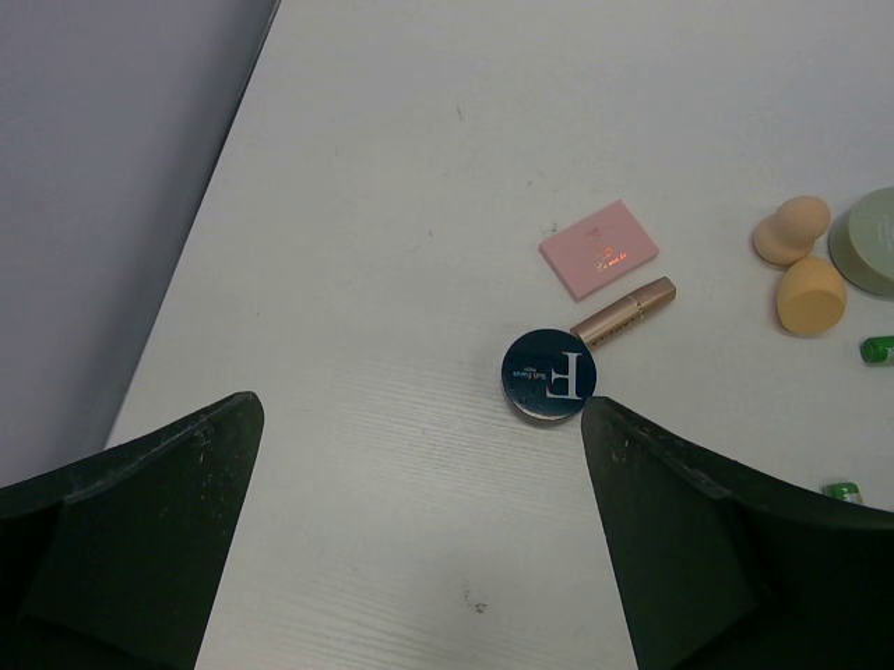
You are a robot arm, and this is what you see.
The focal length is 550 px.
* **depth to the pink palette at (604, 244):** 40.6 cm.
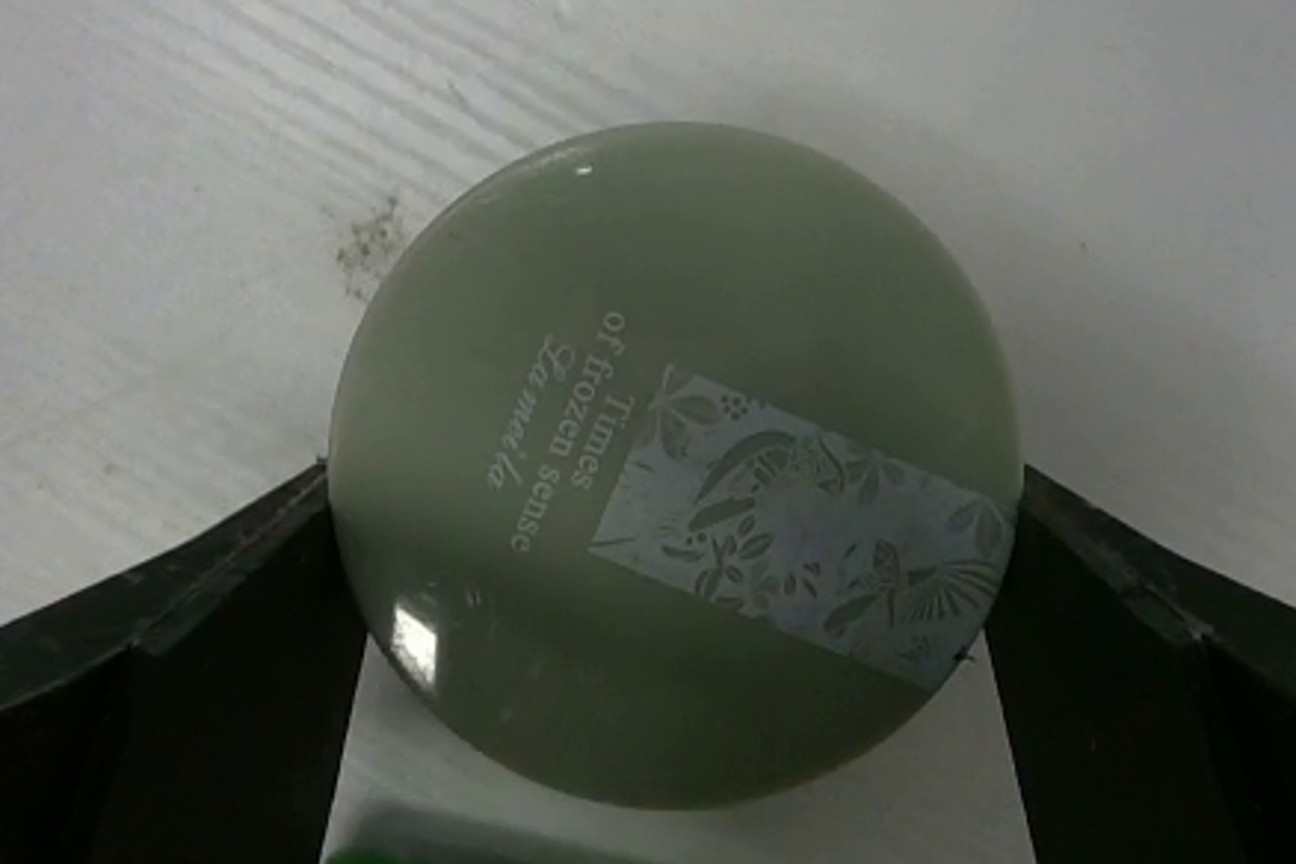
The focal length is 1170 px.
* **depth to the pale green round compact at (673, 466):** 12.3 cm.
